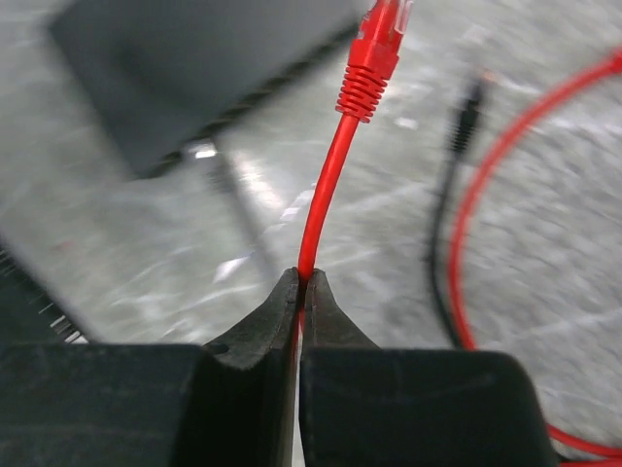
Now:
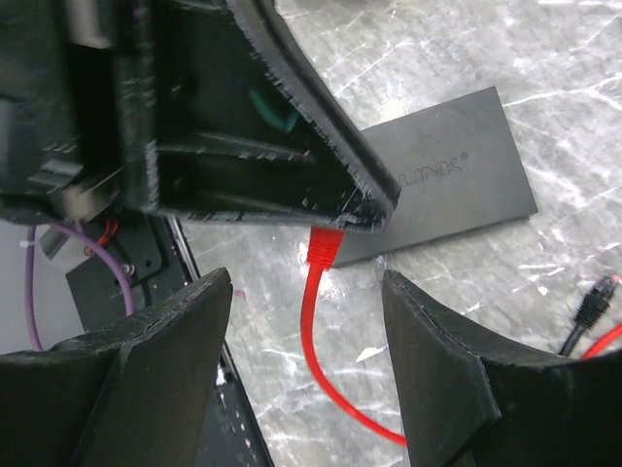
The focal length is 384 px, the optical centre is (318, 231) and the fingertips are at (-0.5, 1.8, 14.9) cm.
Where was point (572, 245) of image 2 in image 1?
[428, 49]
